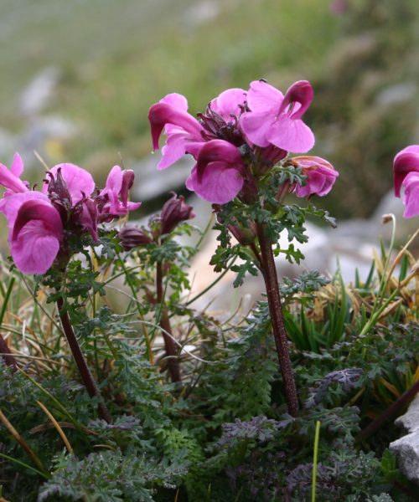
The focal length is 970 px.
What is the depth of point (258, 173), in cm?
30.3
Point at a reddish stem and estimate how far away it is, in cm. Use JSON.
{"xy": [278, 320], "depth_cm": 32.0}
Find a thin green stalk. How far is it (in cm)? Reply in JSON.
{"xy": [139, 311], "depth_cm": 37.1}
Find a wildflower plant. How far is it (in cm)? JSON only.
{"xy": [251, 181], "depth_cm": 30.1}
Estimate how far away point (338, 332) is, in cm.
37.8
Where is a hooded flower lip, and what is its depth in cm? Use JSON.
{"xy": [173, 129], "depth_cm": 31.4}
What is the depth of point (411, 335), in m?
0.333
